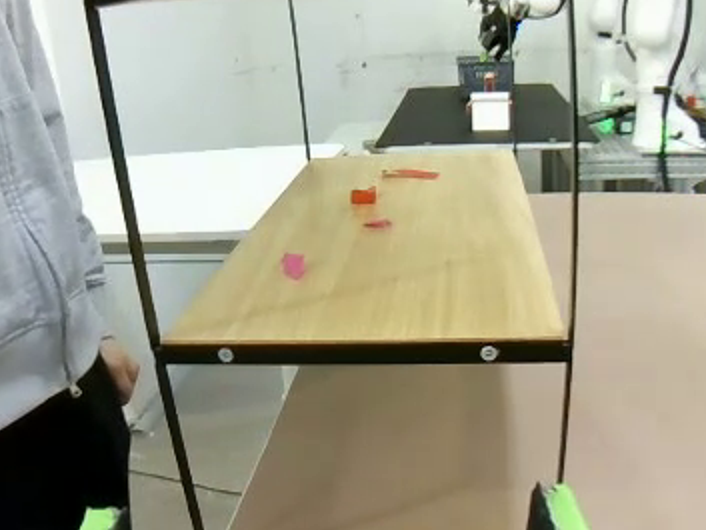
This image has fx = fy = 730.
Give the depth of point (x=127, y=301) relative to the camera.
about 1.94 m
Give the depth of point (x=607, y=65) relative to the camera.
about 2.61 m
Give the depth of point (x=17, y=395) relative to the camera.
about 0.56 m
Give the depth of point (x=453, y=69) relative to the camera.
about 3.43 m
